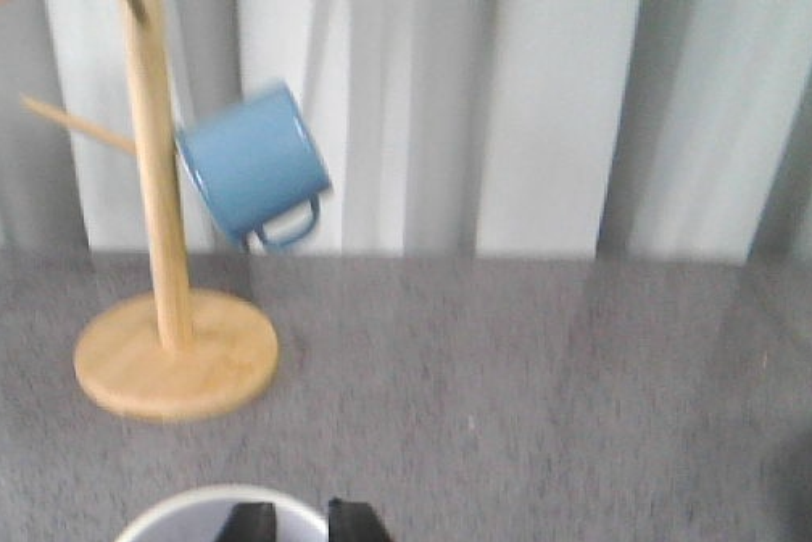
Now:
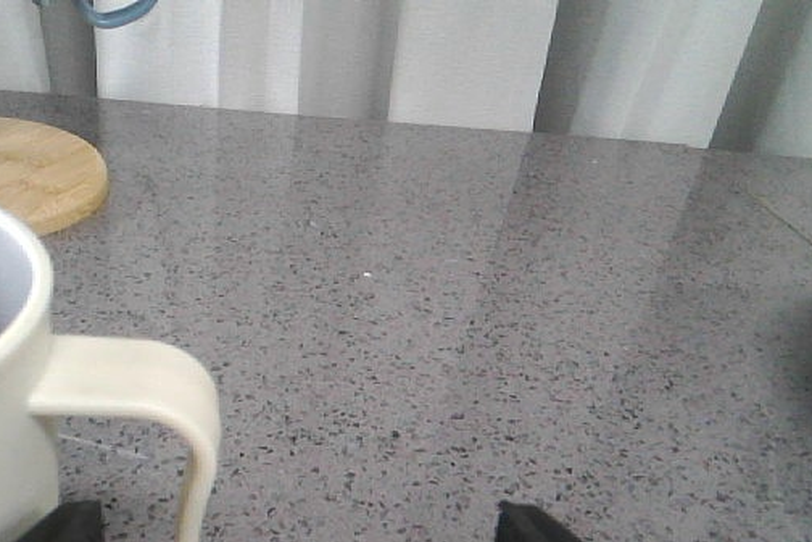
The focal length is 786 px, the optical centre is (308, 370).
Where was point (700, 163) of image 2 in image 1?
[736, 284]
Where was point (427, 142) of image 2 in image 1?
[509, 276]
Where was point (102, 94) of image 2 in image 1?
[253, 250]
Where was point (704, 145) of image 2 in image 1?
[744, 258]
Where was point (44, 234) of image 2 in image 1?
[244, 400]
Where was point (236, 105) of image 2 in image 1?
[355, 244]
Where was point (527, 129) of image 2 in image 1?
[590, 257]
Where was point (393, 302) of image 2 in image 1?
[492, 449]
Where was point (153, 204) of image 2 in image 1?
[310, 360]
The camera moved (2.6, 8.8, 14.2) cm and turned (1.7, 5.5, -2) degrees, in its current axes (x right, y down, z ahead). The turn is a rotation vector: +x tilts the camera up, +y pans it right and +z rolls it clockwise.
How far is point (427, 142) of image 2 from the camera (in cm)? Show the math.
In image 1: (509, 276)
Lens distortion: small
Without the rotation = (509, 276) rotated by (-1.7, -5.5, 2) degrees = (433, 307)
Disparity in y = 307 − 142 = 165 px
Pixels from centre = 307 − 370 = -63 px
Depth = (focal length × move down − pixels from centre × move ahead) / disparity = (786 × 8.8 − (-63) × 14.2) / 165 = (6916.8 − (-894.6)) / 165 = 7811.4 / 165 = 47.3 cm
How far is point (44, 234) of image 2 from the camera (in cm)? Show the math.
In image 1: (244, 400)
Lens distortion: small
Without the rotation = (244, 400) rotated by (-1.7, -5.5, 2) degrees = (166, 420)
Disparity in y = 420 − 234 = 186 px
Pixels from centre = 420 − 370 = 50 px
Depth = (focal length × move down − pixels from centre × move ahead) / disparity = (786 × 8.8 − 50 × 14.2) / 186 = (6916.8 − 710) / 186 = 6206.8 / 186 = 33.4 cm
